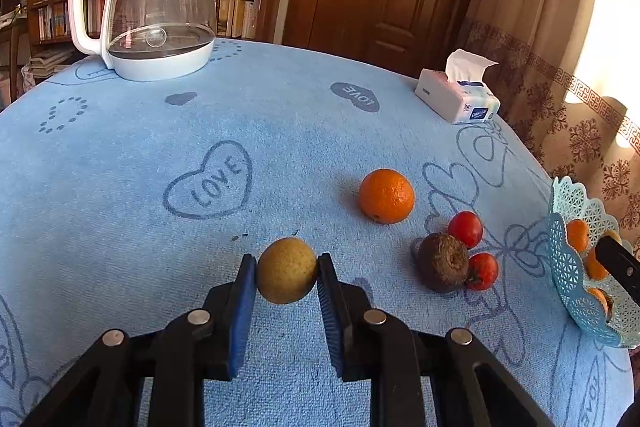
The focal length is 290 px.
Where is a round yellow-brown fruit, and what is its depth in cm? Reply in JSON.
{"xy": [286, 271], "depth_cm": 10.8}
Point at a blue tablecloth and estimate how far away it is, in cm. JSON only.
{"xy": [149, 254], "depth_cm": 15.0}
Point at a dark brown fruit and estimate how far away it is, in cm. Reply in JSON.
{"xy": [443, 262], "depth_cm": 15.5}
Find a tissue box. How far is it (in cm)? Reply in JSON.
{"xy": [457, 100], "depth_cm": 33.5}
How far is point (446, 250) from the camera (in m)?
0.161
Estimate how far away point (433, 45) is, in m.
1.119
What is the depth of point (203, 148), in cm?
22.4
